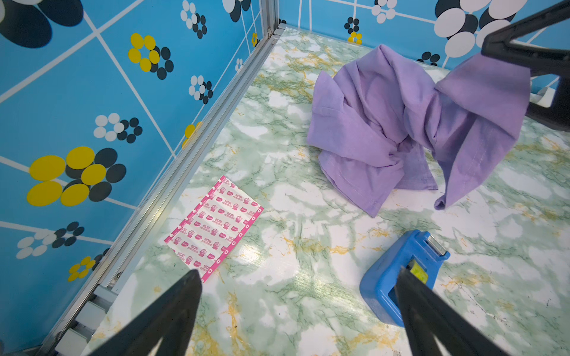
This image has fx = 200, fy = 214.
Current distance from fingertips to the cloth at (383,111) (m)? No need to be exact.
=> Roughly 0.27 m
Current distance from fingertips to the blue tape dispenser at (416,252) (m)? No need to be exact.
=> Roughly 0.24 m
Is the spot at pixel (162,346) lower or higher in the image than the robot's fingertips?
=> Lower
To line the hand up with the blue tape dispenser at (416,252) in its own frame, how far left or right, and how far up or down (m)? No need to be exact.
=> 0.16 m to the right, 0.13 m down
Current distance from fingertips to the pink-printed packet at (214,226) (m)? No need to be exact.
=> Roughly 0.24 m
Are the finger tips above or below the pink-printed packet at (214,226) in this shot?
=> Below
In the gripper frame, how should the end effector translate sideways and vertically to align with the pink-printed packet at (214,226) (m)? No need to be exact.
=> 0.12 m to the left, 0.12 m down
